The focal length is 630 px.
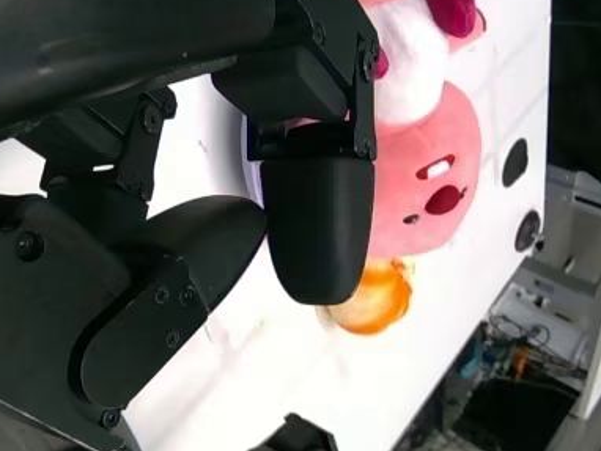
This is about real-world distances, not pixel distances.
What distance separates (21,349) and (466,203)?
34.0cm

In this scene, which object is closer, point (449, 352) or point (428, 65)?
point (428, 65)

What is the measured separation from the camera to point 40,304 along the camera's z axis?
8.2 centimetres

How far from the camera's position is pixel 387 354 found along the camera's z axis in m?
0.648

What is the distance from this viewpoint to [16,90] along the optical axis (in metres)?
0.063

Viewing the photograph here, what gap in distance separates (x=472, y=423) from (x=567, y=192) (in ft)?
6.889

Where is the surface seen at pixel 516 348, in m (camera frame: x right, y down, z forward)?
(0.982, 0.556, 2.873)

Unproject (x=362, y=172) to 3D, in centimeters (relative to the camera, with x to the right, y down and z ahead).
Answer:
(1.4, -1.3, 14.6)

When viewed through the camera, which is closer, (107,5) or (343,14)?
(107,5)

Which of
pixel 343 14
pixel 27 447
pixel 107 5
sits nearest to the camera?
pixel 107 5

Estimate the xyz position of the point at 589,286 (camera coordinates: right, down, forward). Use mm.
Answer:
(635, 134, 1388)

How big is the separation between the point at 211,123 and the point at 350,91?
221mm

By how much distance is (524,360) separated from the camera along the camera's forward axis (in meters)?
2.919

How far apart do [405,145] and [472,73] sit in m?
0.264

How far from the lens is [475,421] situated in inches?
115.88

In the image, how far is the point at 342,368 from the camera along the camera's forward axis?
58.1 centimetres

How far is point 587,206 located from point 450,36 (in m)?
0.911

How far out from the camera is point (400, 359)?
2.222 ft

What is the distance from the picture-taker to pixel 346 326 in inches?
19.97

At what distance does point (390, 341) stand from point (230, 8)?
1.919 ft

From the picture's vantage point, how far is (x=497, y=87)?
620 mm

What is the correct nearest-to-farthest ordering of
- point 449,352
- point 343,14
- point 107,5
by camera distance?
point 107,5, point 343,14, point 449,352

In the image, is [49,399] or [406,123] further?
[406,123]
